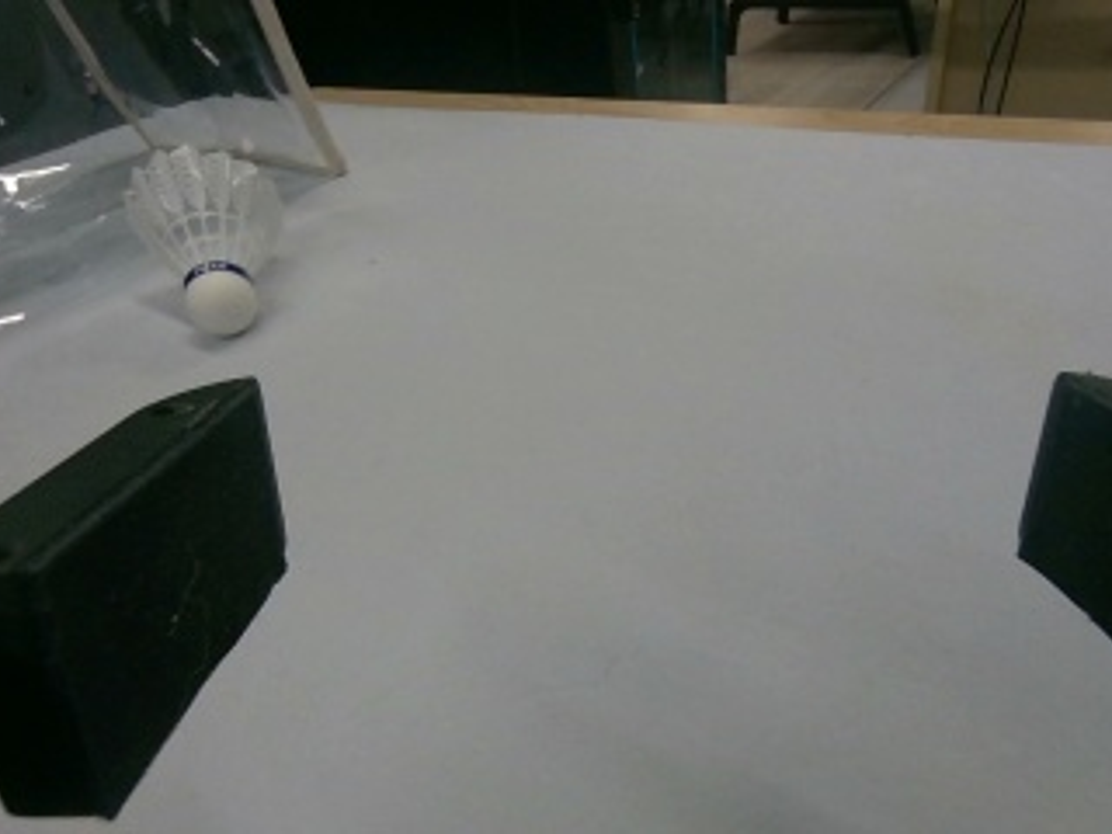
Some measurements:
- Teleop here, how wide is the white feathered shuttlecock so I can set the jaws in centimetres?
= 5.8
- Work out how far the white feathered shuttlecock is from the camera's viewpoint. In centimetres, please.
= 31.0
